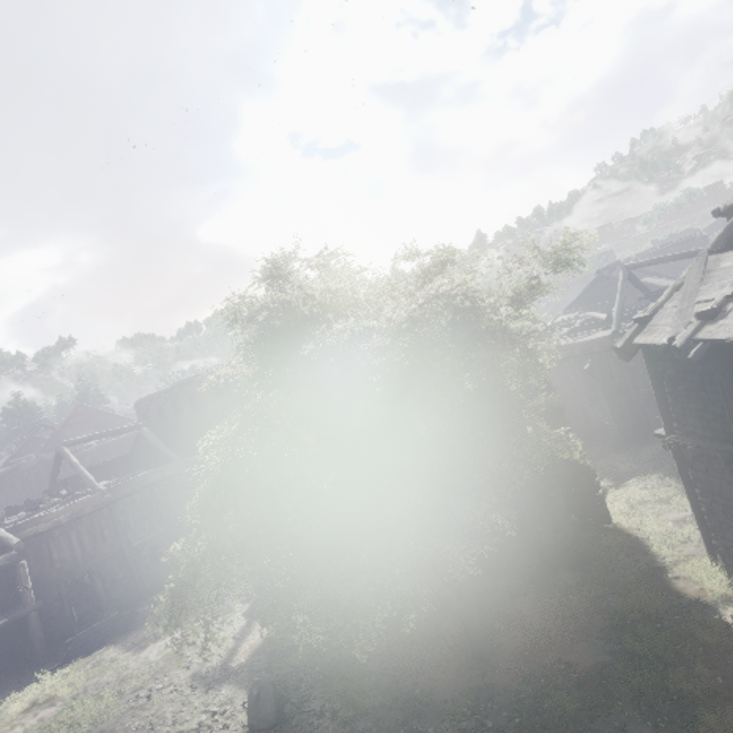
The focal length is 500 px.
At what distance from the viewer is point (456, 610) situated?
13.5 meters

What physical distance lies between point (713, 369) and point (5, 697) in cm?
2546

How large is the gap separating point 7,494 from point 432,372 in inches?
1994

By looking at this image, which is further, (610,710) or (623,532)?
(623,532)

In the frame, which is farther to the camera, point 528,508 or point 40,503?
point 40,503

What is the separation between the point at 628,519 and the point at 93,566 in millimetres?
24341

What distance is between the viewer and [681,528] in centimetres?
1823

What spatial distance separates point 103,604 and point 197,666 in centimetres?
1095

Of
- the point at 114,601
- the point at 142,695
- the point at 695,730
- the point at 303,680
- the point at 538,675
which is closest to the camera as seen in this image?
the point at 695,730

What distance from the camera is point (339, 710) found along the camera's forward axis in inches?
523

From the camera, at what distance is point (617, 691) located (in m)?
11.6

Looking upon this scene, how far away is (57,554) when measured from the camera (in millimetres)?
24730

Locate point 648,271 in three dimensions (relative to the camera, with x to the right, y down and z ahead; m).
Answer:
(24.90, -8.60, 44.81)

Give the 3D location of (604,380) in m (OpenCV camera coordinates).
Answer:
(13.15, 0.61, 28.63)

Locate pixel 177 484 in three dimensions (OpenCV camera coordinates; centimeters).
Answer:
(-1099, 666, 2966)

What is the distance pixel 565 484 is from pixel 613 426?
350 inches

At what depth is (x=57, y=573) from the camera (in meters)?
24.5

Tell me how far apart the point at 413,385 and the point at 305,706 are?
9.39m

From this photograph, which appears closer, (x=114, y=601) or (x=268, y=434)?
(x=268, y=434)

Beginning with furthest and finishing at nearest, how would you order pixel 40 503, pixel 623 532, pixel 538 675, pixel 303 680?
pixel 40 503 > pixel 623 532 > pixel 303 680 > pixel 538 675

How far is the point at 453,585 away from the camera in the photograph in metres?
18.2

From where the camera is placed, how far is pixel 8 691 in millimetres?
20054

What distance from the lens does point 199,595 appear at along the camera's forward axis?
373 inches
